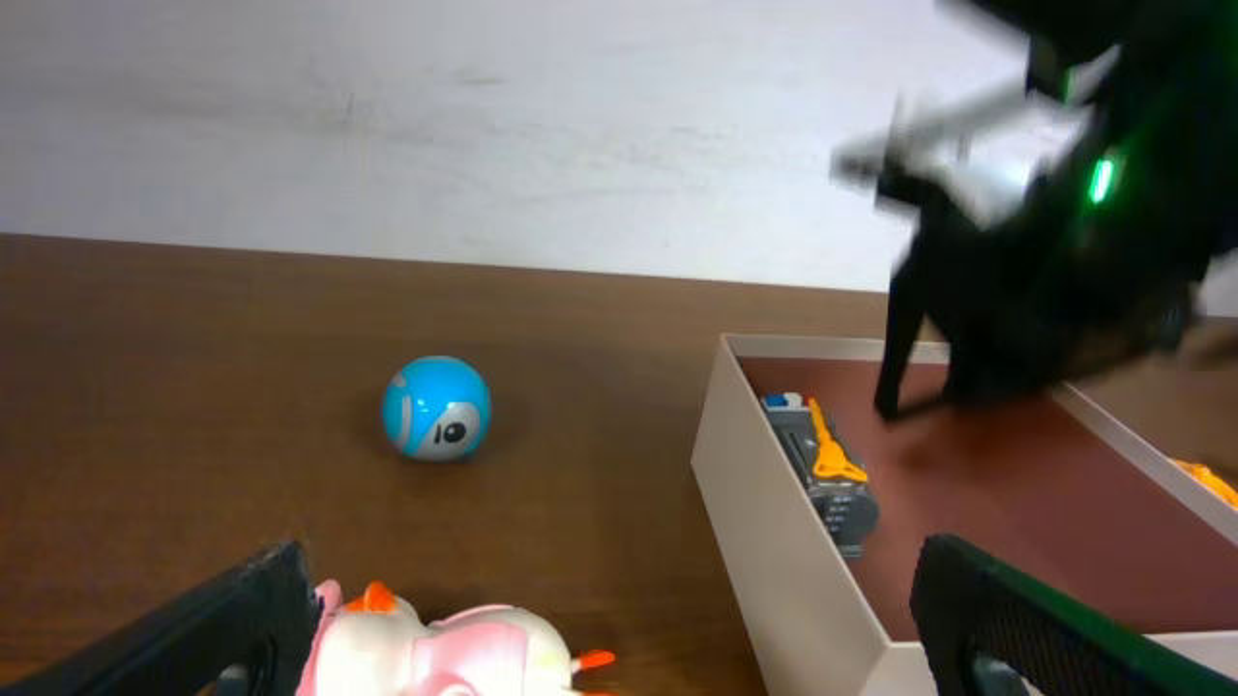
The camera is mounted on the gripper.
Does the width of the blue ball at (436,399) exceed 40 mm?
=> yes
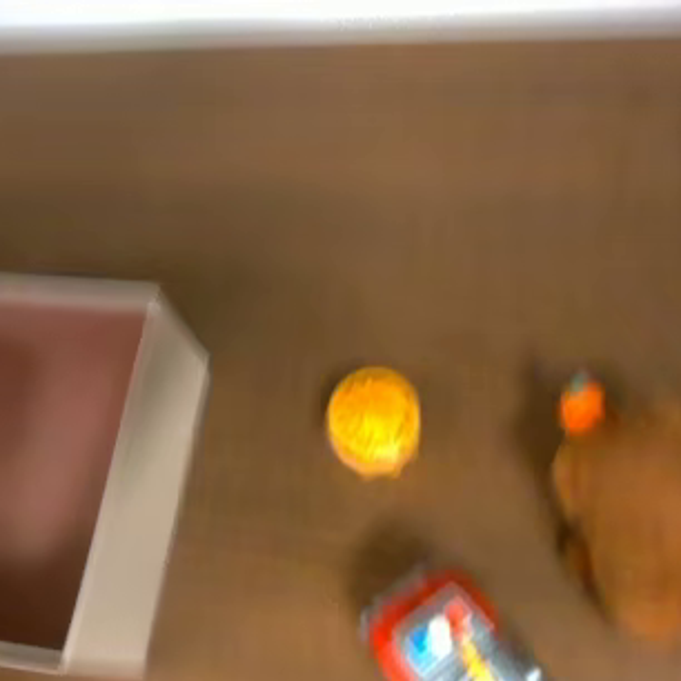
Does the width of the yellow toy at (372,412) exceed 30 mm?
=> yes
